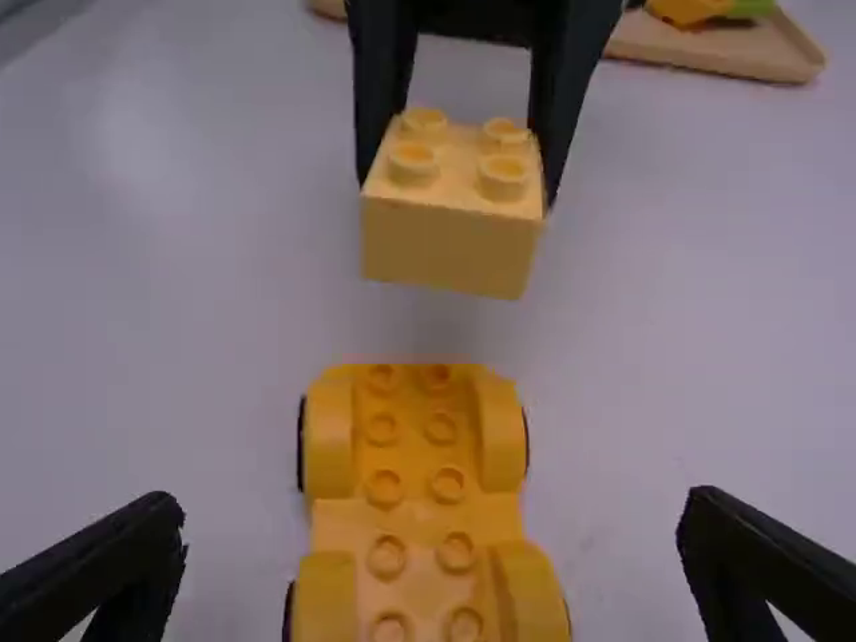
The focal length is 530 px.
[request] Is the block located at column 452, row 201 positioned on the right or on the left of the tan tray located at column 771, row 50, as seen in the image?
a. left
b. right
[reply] a
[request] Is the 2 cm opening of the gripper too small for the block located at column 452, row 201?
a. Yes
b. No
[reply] a
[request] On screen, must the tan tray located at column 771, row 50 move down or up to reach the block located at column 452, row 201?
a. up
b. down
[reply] b
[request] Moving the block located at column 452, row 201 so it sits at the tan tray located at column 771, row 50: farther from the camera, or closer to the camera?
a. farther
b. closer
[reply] a
